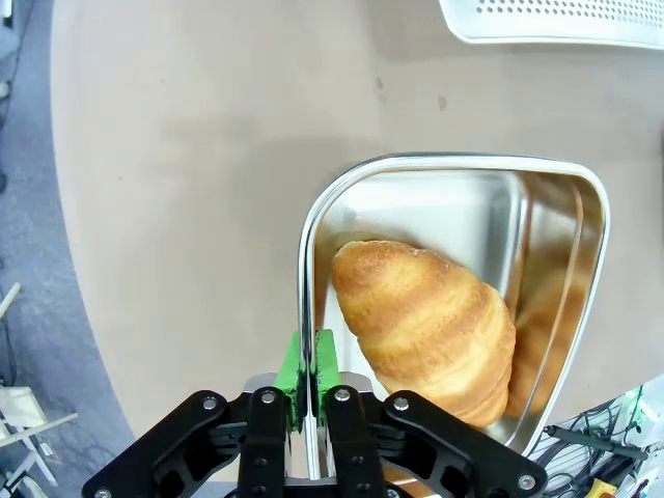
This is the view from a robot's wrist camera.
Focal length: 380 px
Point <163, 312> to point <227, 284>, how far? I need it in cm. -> 7.4cm
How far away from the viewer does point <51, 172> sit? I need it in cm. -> 115.5cm
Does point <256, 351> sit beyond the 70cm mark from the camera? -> no
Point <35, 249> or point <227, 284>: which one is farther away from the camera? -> point <35, 249>
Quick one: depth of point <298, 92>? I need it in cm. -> 29.8cm
